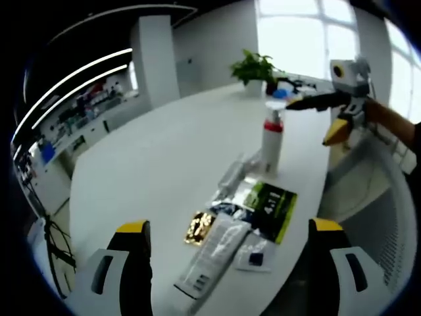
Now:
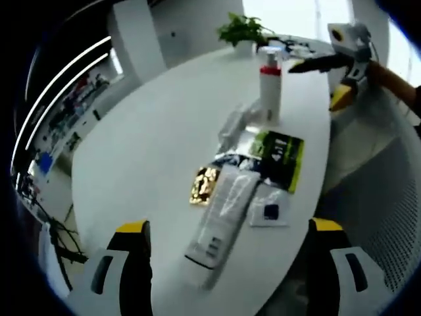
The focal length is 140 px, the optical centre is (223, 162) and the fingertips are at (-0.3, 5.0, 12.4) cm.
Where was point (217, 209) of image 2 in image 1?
[208, 252]
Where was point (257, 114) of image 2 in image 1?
[256, 166]
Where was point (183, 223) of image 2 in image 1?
[175, 257]
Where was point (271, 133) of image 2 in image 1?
[267, 186]
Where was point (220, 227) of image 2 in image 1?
[208, 267]
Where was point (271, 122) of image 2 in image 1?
[269, 173]
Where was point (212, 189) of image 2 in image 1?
[206, 233]
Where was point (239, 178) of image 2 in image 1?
[231, 228]
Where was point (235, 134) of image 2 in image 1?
[233, 184]
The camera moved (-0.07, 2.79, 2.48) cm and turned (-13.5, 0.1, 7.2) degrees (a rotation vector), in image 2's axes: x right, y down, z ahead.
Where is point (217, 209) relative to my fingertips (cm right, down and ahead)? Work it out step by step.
Match in image 1: (208, 252)
Lens distortion: too large to triangulate
Depth: about 17.4 cm
Right of the camera: about -0.8 cm
Down from the camera: about 6.2 cm
Offset = (right, down, depth) - fingertips = (-0.8, 6.2, 17.4) - (-0.3, 5.0, 12.4) = (-0.5, 1.2, 5.0) cm
Would closing now pinch that exact spot? no
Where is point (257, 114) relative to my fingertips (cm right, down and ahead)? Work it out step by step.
Match in image 1: (256, 166)
Lens distortion: too large to triangulate
Depth: about 28.2 cm
Right of the camera: about 7.3 cm
Down from the camera: about -10.1 cm
Offset = (right, down, depth) - fingertips = (7.3, -10.1, 28.2) - (-0.3, 5.0, 12.4) = (7.6, -15.1, 15.8) cm
Would closing now pinch that exact spot? no
